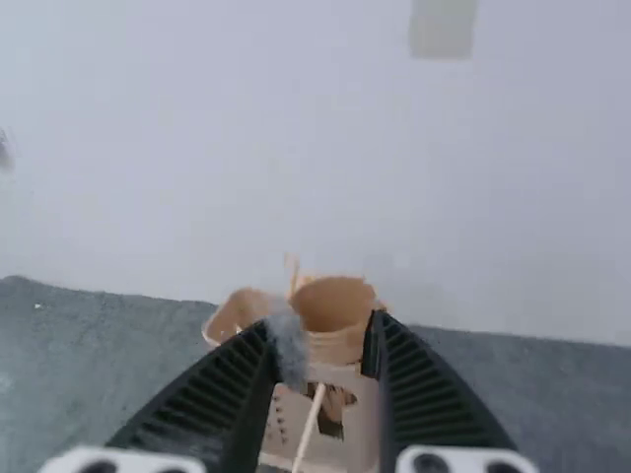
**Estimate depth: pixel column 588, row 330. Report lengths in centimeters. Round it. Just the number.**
52

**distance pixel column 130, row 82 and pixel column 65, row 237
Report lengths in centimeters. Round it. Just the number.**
28

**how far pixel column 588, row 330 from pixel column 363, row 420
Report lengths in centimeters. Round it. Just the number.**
32

